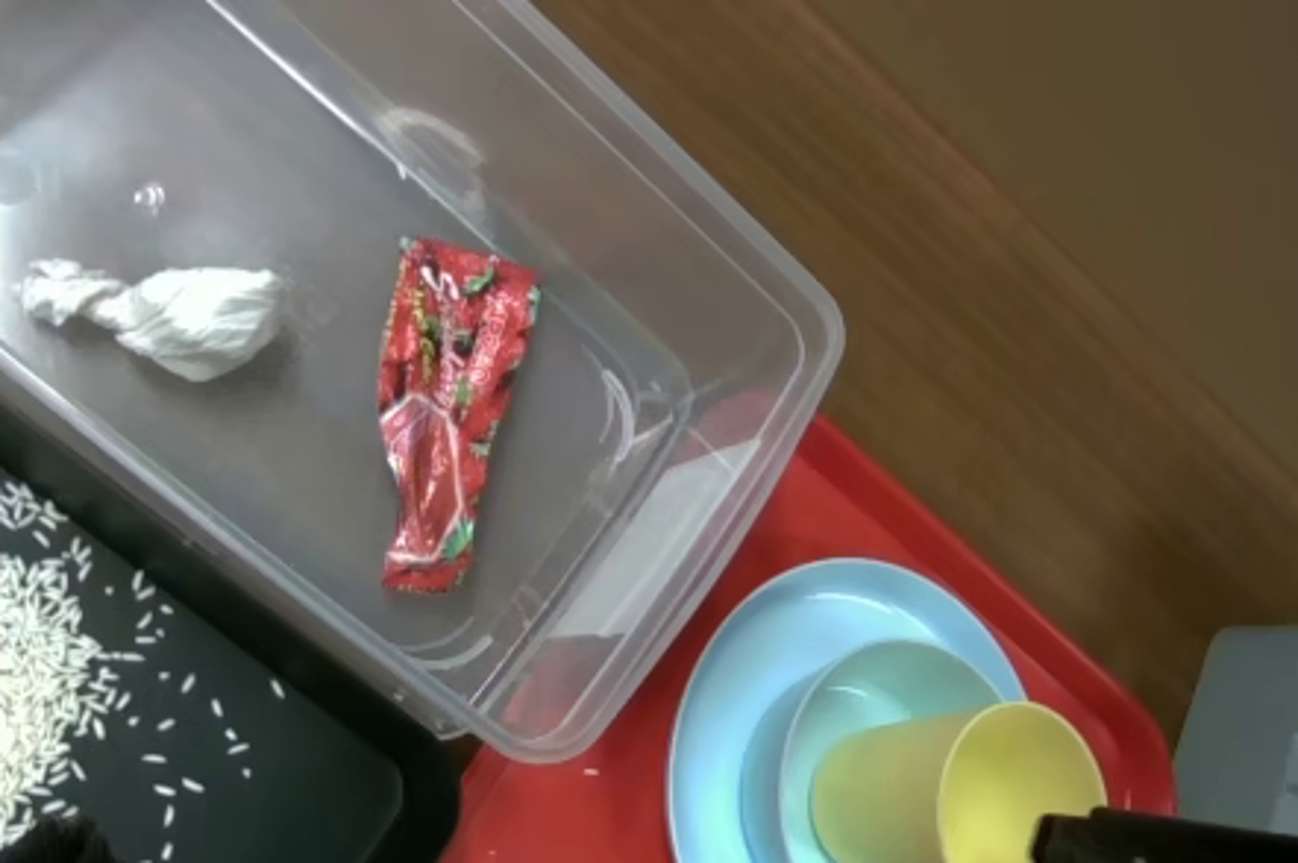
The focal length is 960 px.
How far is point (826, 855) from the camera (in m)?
0.380
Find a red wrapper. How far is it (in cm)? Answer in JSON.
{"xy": [459, 321], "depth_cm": 36.1}
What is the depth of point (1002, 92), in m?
0.500
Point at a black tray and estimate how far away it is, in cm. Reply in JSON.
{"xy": [336, 820], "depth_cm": 31.9}
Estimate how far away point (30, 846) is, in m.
0.084
